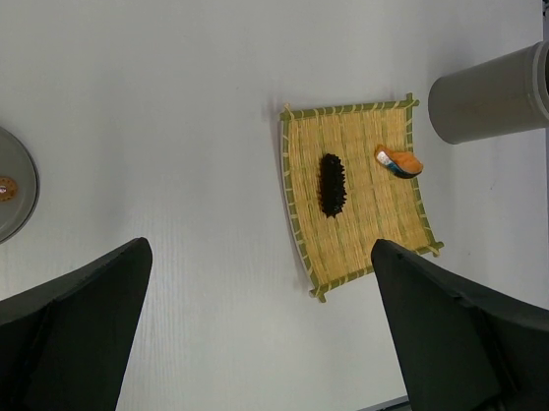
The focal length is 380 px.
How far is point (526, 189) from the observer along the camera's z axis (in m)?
0.682

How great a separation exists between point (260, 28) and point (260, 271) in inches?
10.71

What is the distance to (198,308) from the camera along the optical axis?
1.251 ft

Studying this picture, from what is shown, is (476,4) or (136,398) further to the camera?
(476,4)

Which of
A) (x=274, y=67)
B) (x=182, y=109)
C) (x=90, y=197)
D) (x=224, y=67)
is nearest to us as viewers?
(x=90, y=197)

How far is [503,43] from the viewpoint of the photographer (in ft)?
2.175

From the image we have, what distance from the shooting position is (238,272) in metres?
0.404

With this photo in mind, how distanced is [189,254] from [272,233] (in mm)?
95

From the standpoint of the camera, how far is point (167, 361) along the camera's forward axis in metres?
0.365

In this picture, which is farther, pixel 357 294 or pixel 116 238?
pixel 357 294

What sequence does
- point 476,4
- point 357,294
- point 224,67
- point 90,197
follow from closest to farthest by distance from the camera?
1. point 90,197
2. point 224,67
3. point 357,294
4. point 476,4

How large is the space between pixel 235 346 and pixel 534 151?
646 mm

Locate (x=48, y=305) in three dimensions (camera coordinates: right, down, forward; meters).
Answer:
(-0.049, 0.022, 0.082)

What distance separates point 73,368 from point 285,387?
1.251ft

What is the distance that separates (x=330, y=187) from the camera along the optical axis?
444 millimetres

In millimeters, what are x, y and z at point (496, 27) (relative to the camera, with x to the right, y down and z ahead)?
(383, -308, 655)

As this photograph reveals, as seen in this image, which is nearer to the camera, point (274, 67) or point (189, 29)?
point (189, 29)

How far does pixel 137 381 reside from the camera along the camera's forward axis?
1.153 ft

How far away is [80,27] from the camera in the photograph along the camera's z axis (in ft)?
1.104

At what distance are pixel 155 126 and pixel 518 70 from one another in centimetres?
42.1

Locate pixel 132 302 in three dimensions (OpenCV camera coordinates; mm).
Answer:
(-48, 32, 127)

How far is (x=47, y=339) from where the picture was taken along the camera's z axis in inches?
3.08

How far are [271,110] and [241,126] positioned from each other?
0.139ft
